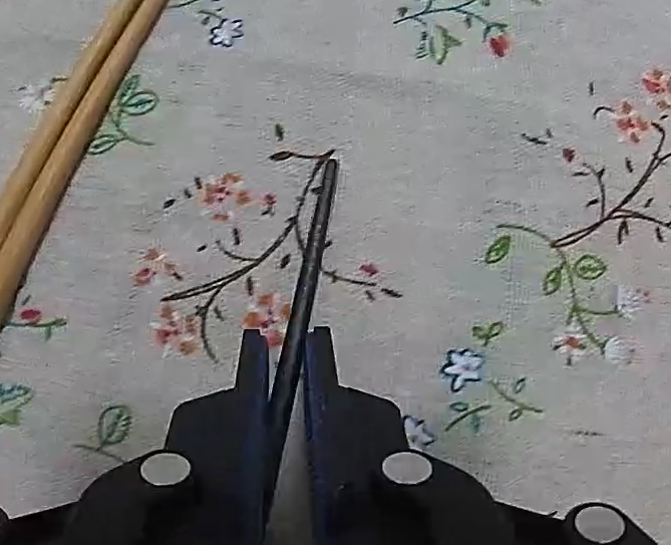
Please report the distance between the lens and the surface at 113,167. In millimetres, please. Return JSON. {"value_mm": 133}
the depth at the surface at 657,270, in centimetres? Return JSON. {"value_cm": 13.1}
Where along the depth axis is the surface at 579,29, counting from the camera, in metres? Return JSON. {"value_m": 0.141}
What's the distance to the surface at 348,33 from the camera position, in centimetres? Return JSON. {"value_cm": 14.0}
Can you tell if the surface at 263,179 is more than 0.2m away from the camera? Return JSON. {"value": false}
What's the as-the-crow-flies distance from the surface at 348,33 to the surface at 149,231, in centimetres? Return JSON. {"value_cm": 6.6}
